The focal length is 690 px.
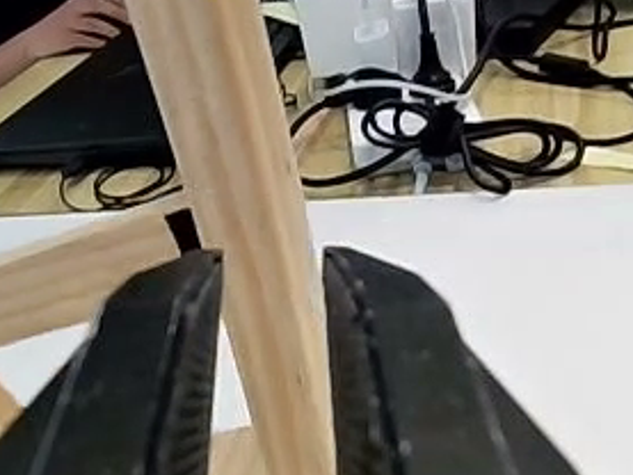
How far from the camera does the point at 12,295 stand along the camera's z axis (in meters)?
0.178

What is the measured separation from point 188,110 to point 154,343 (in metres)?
0.083

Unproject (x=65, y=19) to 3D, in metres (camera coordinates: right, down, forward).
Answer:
(-0.342, -0.297, 0.919)

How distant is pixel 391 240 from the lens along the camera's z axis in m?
0.413

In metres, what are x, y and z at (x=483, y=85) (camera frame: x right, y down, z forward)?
(0.136, -0.125, 0.578)

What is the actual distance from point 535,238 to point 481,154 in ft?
0.259

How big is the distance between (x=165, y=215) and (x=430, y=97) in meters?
0.337

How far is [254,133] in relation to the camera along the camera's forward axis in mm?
146

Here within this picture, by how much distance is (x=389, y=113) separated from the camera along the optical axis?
495 mm

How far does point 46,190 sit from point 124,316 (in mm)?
544

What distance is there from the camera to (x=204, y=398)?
7.7 cm

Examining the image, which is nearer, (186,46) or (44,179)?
(186,46)

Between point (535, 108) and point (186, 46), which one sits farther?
point (535, 108)

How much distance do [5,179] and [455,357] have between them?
617mm

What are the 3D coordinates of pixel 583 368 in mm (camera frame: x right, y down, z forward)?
(116, 57, 312)

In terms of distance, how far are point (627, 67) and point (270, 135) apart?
49.4 centimetres

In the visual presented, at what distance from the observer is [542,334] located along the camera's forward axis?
0.332 metres

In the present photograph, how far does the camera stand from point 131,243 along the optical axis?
0.167 metres

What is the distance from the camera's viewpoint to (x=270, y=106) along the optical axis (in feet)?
0.485

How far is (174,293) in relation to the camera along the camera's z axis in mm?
80
